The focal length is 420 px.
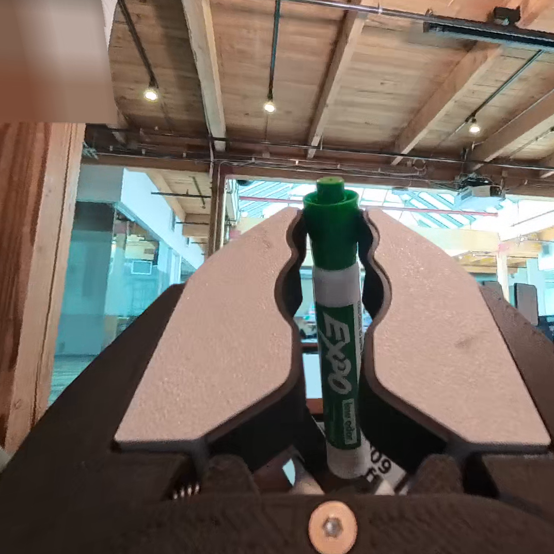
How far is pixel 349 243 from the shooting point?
129mm

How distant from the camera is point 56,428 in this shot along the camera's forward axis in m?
0.073

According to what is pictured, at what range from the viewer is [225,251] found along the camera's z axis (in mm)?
108

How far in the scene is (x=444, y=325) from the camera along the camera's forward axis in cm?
8.1

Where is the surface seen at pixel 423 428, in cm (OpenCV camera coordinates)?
(2.4, 2.4, 6.6)

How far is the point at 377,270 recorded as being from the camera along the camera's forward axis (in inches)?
3.84

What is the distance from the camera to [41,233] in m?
0.903

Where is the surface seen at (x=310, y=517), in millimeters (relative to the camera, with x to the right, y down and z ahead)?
(5, 29, 54)

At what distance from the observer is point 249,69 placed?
13.791ft

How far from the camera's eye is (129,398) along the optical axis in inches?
3.00

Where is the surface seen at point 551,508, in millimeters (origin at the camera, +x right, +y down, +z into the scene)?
(37, 31, 54)

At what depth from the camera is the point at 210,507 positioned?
57 mm
